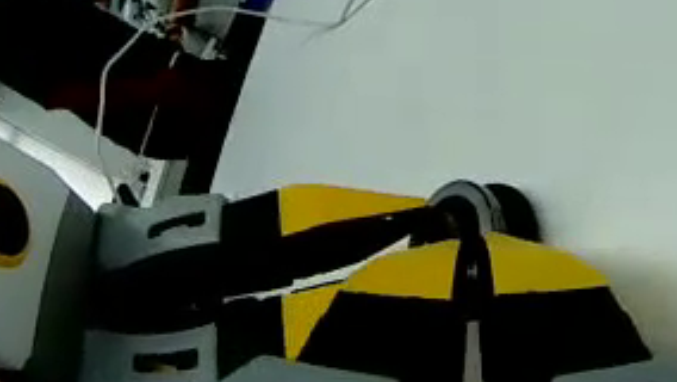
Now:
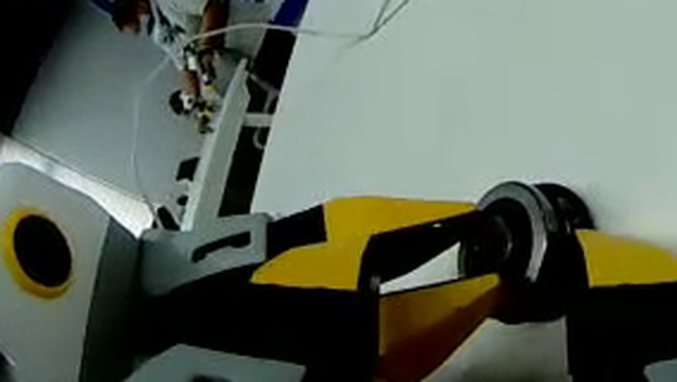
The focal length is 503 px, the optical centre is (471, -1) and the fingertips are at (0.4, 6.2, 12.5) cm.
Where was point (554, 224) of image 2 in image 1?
[501, 224]
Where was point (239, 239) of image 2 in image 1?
[194, 219]
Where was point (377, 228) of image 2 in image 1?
[329, 217]
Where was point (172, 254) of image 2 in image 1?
[129, 229]
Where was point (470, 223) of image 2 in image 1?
[421, 218]
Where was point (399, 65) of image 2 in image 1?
[363, 57]
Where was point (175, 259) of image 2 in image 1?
[131, 234]
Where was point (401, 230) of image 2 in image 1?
[352, 220]
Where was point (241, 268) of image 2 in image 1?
[197, 252]
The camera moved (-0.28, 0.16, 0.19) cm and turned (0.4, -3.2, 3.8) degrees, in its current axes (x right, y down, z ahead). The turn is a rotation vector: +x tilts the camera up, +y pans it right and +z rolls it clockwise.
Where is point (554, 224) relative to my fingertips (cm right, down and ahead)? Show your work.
In image 1: (501, 224)
Lens distortion: too large to triangulate
Depth by eye: about 12.2 cm
Right of the camera: about 2.2 cm
Down from the camera: about 5.9 cm
From the fingertips = (right, down, depth) - fingertips = (2.2, 5.9, 12.2) - (0.4, 6.2, 12.5) = (1.8, -0.3, -0.3) cm
Between the fingers? yes
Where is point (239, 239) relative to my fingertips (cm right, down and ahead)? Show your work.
In image 1: (194, 219)
Lens distortion: too large to triangulate
Depth by eye: about 14.4 cm
Right of the camera: about -7.9 cm
Down from the camera: about 8.1 cm
From the fingertips = (right, down, depth) - fingertips = (-7.9, 8.1, 14.4) - (0.4, 6.2, 12.5) = (-8.3, 1.9, 1.9) cm
Between the fingers? no
